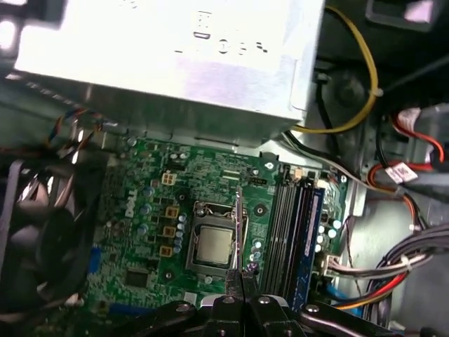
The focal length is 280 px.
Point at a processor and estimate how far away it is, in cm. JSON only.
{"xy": [214, 246], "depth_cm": 25.8}
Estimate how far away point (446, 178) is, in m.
0.168
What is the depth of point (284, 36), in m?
0.123
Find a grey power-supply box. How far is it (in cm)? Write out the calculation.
Location: (176, 63)
Opposite edges: (18, 73), (311, 73)
Span in the image = 311 - 18 = 293 px
Real span ≈ 13.3 cm
Depth = focal length · real span / span in the image = 280 · 13.3 / 293 = 12.7 cm
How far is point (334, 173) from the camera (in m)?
0.264
